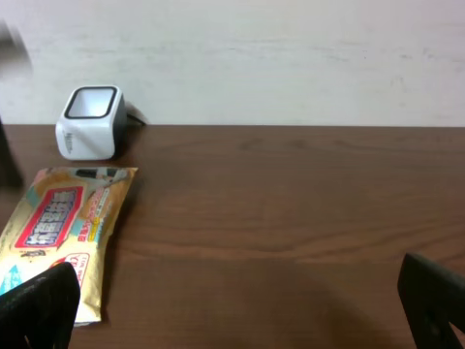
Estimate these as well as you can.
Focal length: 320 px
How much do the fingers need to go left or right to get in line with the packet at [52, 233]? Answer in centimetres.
17.5 cm to the left.
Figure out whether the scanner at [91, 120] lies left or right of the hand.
Left.
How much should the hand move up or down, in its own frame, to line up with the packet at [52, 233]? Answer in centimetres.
10.7 cm down.
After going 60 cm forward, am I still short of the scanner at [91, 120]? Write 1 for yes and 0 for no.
0
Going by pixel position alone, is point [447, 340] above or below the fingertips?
Below.
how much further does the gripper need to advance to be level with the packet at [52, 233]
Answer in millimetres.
Around 177 mm.
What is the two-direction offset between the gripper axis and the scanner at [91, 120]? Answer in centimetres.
21.5 cm to the left / 5.2 cm down.
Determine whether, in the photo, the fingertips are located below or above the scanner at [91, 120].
Below.
